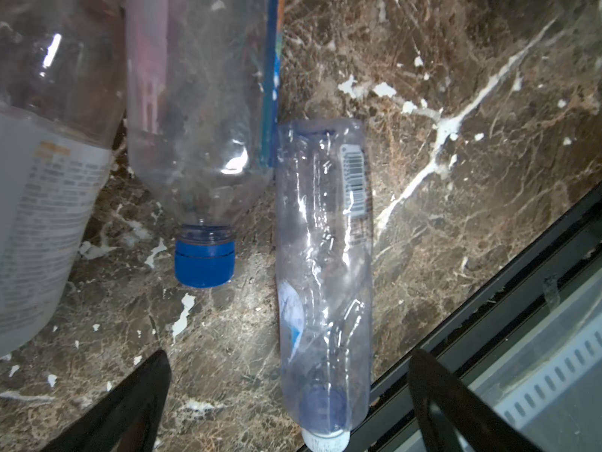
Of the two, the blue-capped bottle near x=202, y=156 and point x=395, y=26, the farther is point x=395, y=26.
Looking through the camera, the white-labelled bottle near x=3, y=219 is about 3.5 inches away.
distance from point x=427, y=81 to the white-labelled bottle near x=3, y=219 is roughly 9.1 inches
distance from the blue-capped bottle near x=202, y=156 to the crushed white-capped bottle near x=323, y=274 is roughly 2.9 inches
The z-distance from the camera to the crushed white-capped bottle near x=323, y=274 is 5.0 inches.
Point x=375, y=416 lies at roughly 8.2 inches from the camera.
